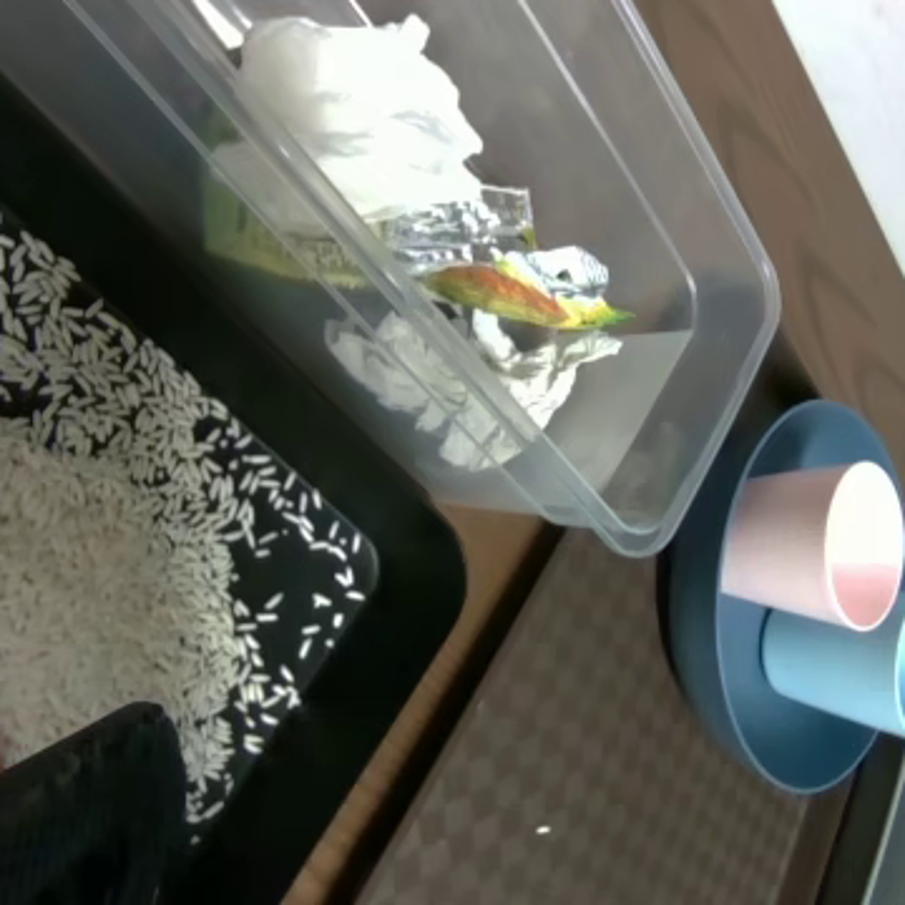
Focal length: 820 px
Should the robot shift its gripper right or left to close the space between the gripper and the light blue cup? right
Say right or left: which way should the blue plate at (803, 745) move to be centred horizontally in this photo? left
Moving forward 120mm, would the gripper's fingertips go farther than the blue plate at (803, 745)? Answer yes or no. No.
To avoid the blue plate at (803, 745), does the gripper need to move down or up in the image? up
